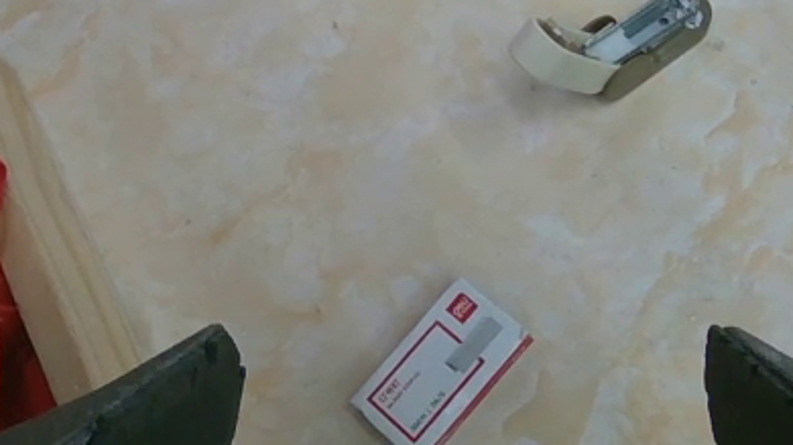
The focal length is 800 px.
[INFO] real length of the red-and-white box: 6.7cm
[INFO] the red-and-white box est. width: 3.9cm
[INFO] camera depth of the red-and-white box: 31.9cm
